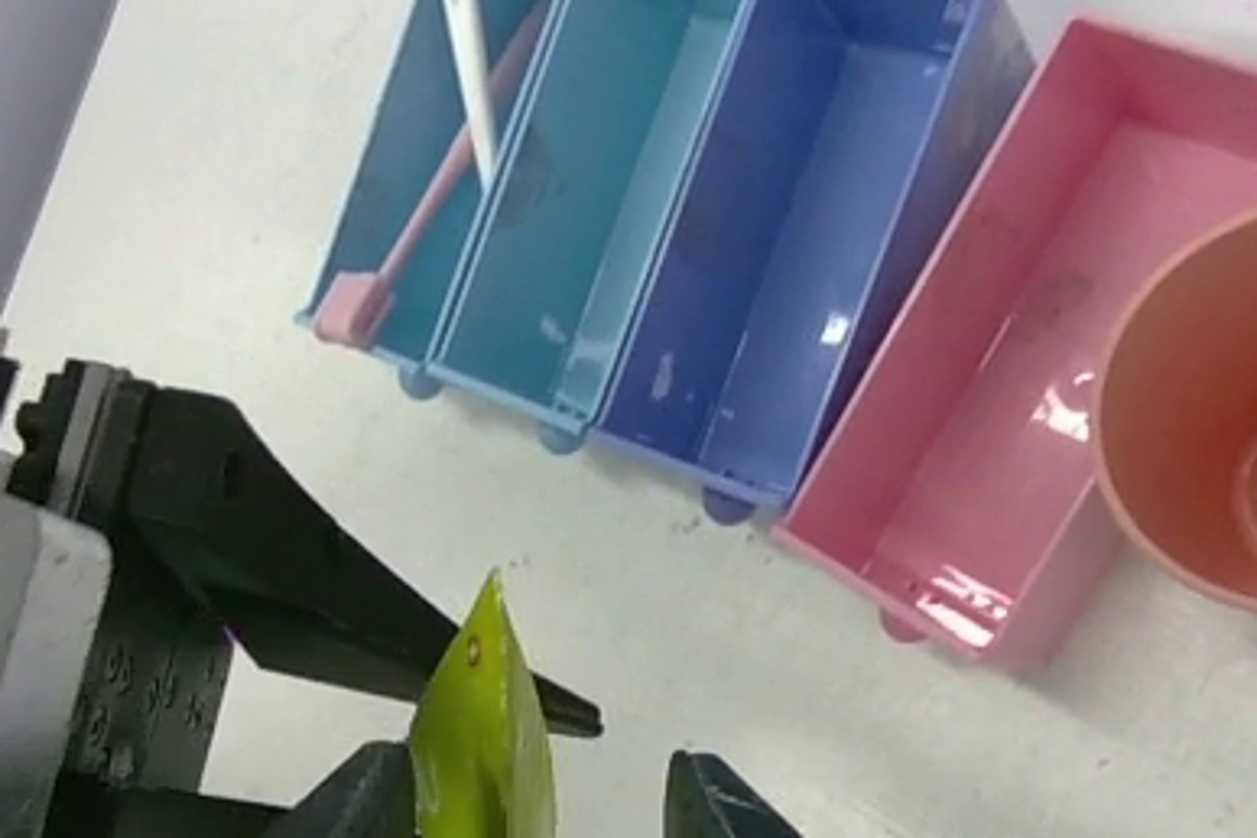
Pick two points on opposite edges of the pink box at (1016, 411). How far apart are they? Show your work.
Physical size ≈ 17.1 cm
Endpoints: (888, 627), (1224, 63)
Size in pixels = √((1224 - 888)² + (627 - 63)²) = 656 px
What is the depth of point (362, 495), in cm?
58.2
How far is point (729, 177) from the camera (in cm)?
42.7
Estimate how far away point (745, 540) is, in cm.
47.2
